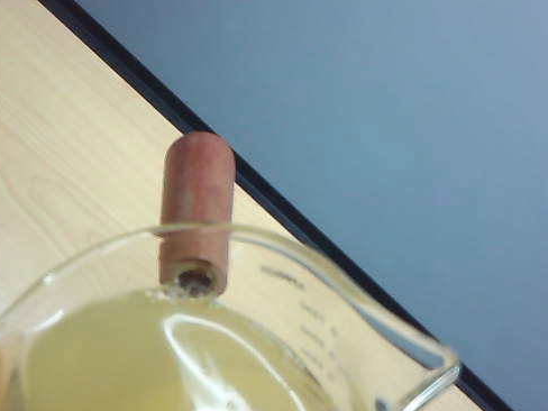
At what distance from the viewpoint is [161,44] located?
184.0cm

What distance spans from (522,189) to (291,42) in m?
0.833

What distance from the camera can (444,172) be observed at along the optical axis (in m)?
1.621

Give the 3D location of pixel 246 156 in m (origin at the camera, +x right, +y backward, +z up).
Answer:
(-0.103, -1.900, 0.182)

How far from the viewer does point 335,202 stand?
1840 millimetres

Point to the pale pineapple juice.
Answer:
(174, 395)

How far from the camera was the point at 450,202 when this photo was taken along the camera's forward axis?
1.660 meters

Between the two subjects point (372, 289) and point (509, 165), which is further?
point (372, 289)

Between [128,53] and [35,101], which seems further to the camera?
[128,53]

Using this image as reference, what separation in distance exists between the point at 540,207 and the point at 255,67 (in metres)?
0.990

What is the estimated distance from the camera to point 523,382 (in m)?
1.856

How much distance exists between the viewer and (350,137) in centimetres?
169.9

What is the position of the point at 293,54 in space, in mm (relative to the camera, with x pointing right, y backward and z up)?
(63, -1648, 484)

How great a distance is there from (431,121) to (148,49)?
1035 millimetres

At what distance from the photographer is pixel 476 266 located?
1.726 m

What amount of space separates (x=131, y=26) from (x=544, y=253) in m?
1.588

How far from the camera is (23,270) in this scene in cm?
36.2
